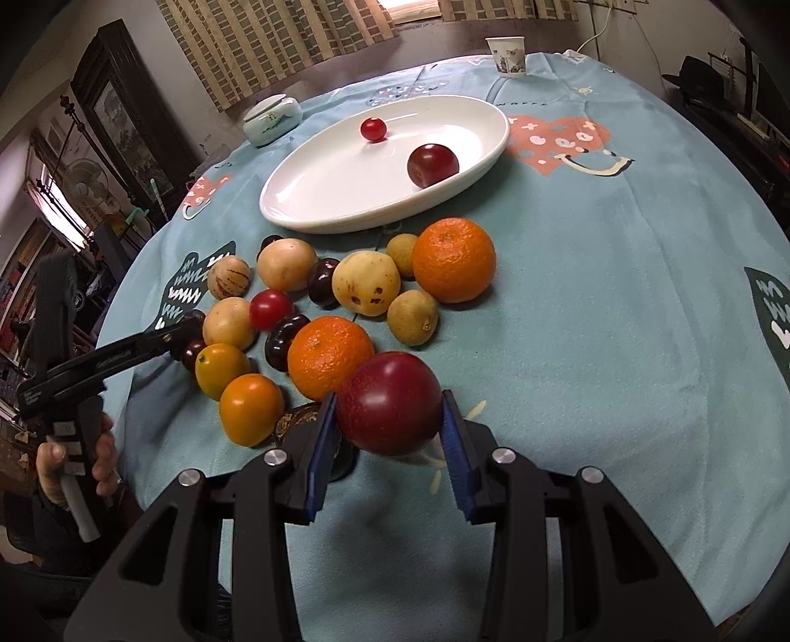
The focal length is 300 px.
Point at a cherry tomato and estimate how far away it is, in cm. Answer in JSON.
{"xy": [373, 129], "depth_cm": 30.2}
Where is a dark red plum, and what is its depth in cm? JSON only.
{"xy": [389, 417], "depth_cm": 9.6}
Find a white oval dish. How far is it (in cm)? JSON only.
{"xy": [345, 197], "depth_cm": 26.6}
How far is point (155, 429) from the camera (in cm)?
18.7
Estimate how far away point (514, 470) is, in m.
0.068
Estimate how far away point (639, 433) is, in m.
0.096
